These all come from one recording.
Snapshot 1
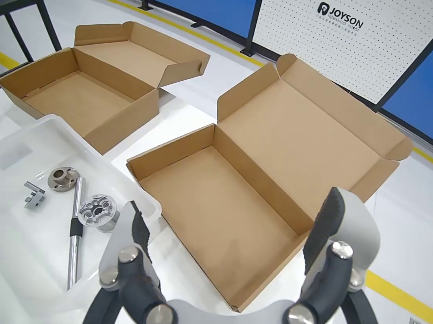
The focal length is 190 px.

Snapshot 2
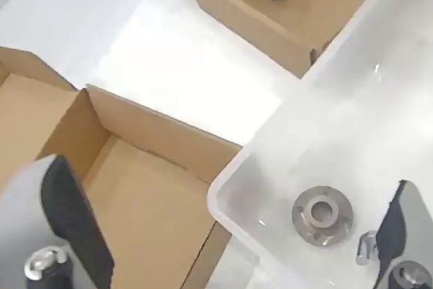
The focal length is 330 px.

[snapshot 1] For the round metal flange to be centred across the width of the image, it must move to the right.
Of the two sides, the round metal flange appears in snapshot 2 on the right.
